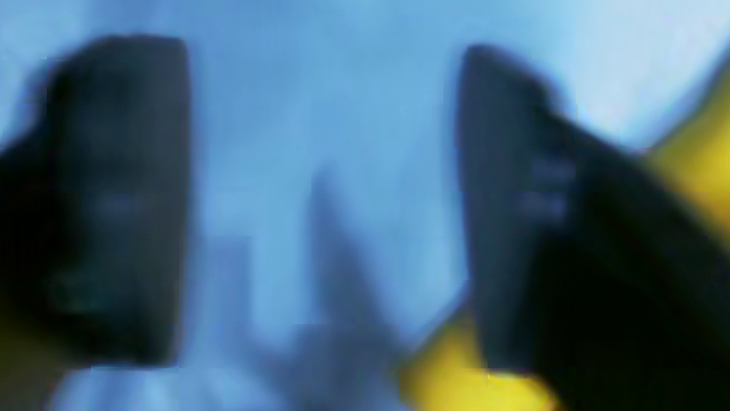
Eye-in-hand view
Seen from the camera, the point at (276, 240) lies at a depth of 25.4cm.
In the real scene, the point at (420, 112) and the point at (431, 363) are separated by 7.9cm, point to point.
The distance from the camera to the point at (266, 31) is 25.5cm.
